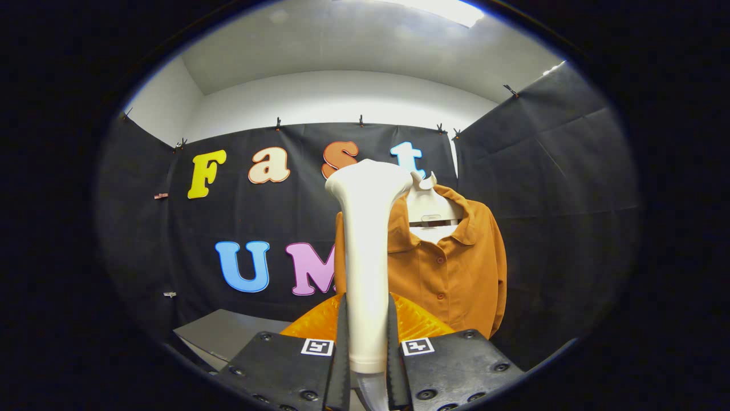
Operator: From the camera, how far is the orange button-up shirt located at (456, 268)?
A. 82.5 centimeters
B. 38.4 centimeters
Robot: B
Operator: How long would a straight line from the white plastic garment steamer located at (365, 251) to the spot at pixel (411, 259) be?
A. 27.6 centimeters
B. 14.8 centimeters
Robot: A
Operator: Nearer to camera: the white plastic garment steamer located at (365, 251), or the spot at pixel (479, 233)?
A. the spot at pixel (479, 233)
B. the white plastic garment steamer located at (365, 251)
Robot: B
Operator: Along the viewing direction, how far away is the spot at pixel (498, 311)?
A. 21.0 centimeters
B. 11.7 centimeters
C. 37.7 centimeters
Robot: C
Operator: How far is the spot at pixel (486, 286) from where the picture was taken?
A. 23.8 centimeters
B. 15.1 centimeters
C. 37.5 centimeters
D. 59.2 centimeters
Robot: C
Operator: Which is nearest the camera out of the spot at pixel (444, 192) and the spot at pixel (388, 306)?
A. the spot at pixel (444, 192)
B. the spot at pixel (388, 306)
Robot: B
